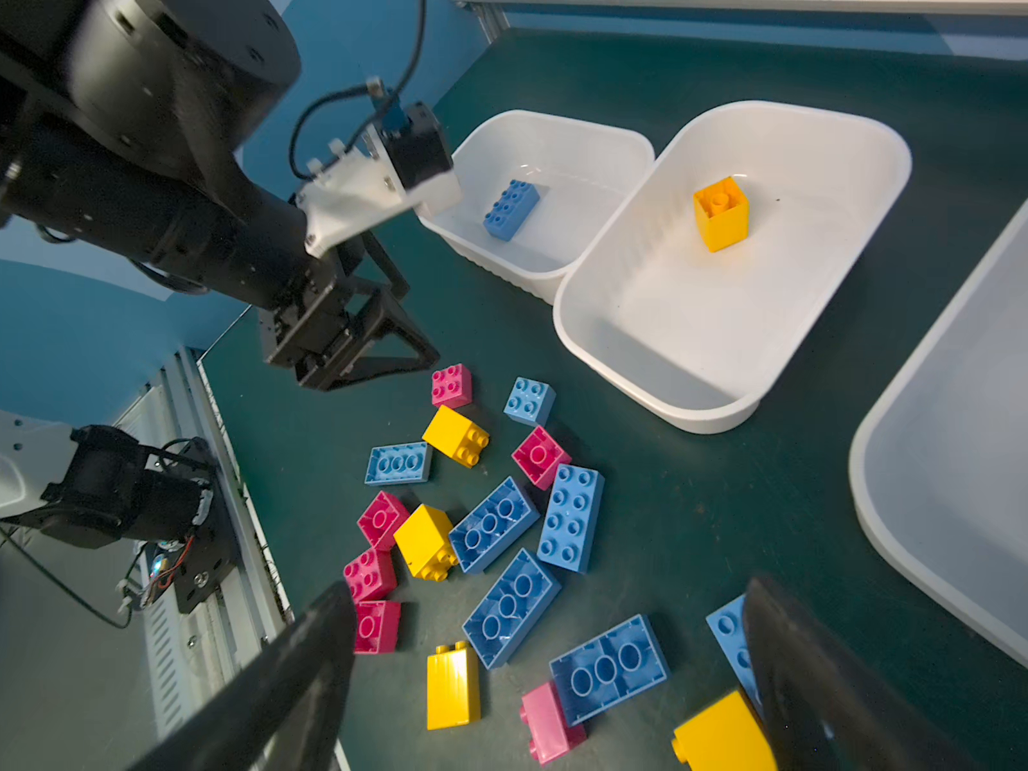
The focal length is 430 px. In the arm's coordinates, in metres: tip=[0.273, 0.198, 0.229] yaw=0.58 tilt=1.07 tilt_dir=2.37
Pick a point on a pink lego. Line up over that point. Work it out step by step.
Pink lego: at (556, 740)
Going straight down, the gripper lands at: (666, 629)
Offset right in the picture: about -0.063 m
Offset up in the picture: about -0.049 m
Picture right, in the arm's axes = (cos(yaw), sin(yaw)) = (cos(0.58), sin(0.58)) = (0.836, 0.548)
Picture up, in the arm's axes = (-sin(yaw), cos(yaw)) = (-0.548, 0.836)
Move = offset right * picture right + offset up * picture up = -0.063 * (0.836, 0.548) + (-0.049) * (-0.548, 0.836) = (-0.026, -0.075) m
Goal = tip + move = (0.273, 0.198) + (-0.026, -0.075) = (0.247, 0.123) m
Distance to move = sqrt((-0.026)^2 + (-0.075)^2) = 0.079 m
Lined up before the move (within 0.02 m)? 0.079 >= 0.02, so no
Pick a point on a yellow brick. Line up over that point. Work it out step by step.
Yellow brick: at (457, 437)
Going straight down, the gripper lands at: (666, 629)
Offset right in the picture: about -0.147 m
Offset up in the picture: about 0.131 m
Picture right, in the arm's axes = (cos(yaw), sin(yaw)) = (cos(0.58), sin(0.58)) = (0.836, 0.548)
Picture up, in the arm's axes = (-sin(yaw), cos(yaw)) = (-0.548, 0.836)
Move = offset right * picture right + offset up * picture up = -0.147 * (0.836, 0.548) + 0.131 * (-0.548, 0.836) = (-0.195, 0.029) m
Goal = tip + move = (0.273, 0.198) + (-0.195, 0.029) = (0.078, 0.227) m
Distance to move = sqrt((-0.195)^2 + 0.029^2) = 0.197 m
Lined up before the move (within 0.02 m)? 0.197 >= 0.02, so no
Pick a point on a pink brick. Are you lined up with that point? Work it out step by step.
Pink brick: at (371, 571)
Going straight down, the gripper lands at: (666, 629)
Offset right in the picture: about -0.221 m
Offset up in the picture: about 0.041 m
Picture right, in the arm's axes = (cos(yaw), sin(yaw)) = (cos(0.58), sin(0.58)) = (0.836, 0.548)
Picture up, in the arm's axes = (-sin(yaw), cos(yaw)) = (-0.548, 0.836)
Move = offset right * picture right + offset up * picture up = -0.221 * (0.836, 0.548) + 0.041 * (-0.548, 0.836) = (-0.207, -0.087) m
Goal = tip + move = (0.273, 0.198) + (-0.207, -0.087) = (0.066, 0.111) m
Distance to move = sqrt((-0.207)^2 + (-0.087)^2) = 0.225 m
Lined up (within 0.02 m)? 0.225 >= 0.02, so no
